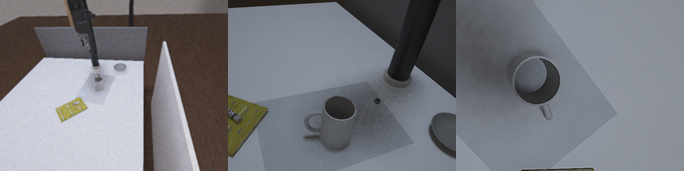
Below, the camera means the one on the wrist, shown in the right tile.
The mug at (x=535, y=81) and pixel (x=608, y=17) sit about 6.4 inches from each other.
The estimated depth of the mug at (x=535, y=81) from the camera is 20.3 inches.
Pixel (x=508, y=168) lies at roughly 20.8 inches from the camera.
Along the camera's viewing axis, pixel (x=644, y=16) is 21.9 inches out.
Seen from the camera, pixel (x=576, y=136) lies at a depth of 21.8 inches.
